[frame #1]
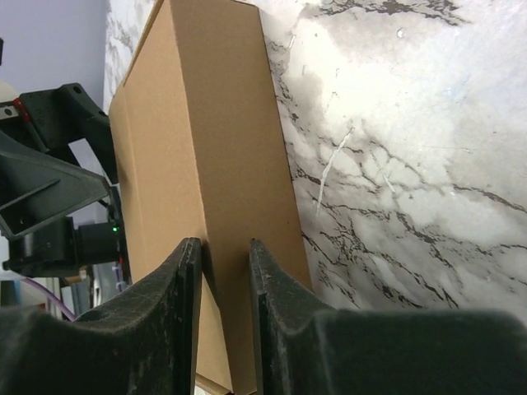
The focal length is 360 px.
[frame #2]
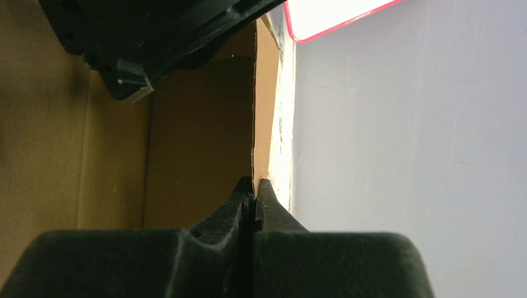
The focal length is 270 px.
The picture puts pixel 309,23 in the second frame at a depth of 40.5 cm.
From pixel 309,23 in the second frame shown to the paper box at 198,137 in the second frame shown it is 31.9 cm.
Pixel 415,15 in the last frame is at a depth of 47.3 cm.
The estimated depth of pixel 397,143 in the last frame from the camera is 52.8 cm.
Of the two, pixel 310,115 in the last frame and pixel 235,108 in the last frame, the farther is pixel 310,115 in the last frame.
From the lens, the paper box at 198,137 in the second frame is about 16.8 cm away.
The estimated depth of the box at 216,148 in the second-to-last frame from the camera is 15.4 cm.
